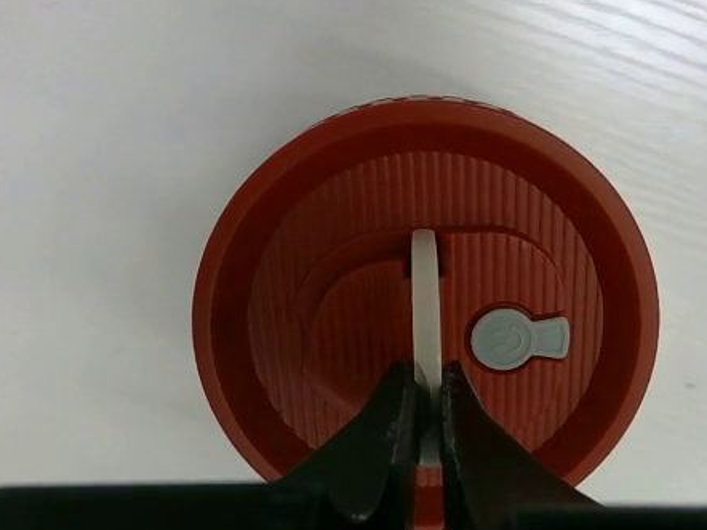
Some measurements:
Input: Depth-wise, which is further back, the spot at pixel (63,266) or the spot at pixel (235,370)?
Output: spot at pixel (63,266)
Input: Depth-wise, which is further back, the spot at pixel (146,386) or the spot at pixel (706,218)?
Output: spot at pixel (146,386)
Input: Camera-to-spot at pixel (690,338) range, in cm? Number only.
Output: 20.5
